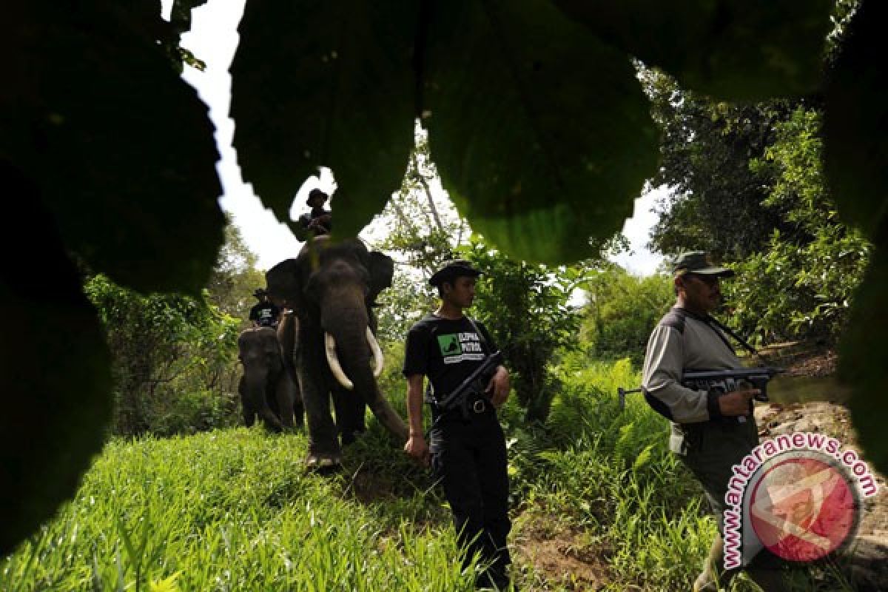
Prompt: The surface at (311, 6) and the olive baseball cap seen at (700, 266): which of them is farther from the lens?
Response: the olive baseball cap seen at (700, 266)

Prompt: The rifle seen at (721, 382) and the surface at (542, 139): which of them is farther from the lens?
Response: the rifle seen at (721, 382)

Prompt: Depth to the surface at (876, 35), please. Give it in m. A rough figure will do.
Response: 1.1 metres

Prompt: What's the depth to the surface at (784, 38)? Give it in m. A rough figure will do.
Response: 1.2 metres

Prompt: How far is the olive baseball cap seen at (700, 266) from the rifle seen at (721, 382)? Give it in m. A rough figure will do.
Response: 0.6 metres

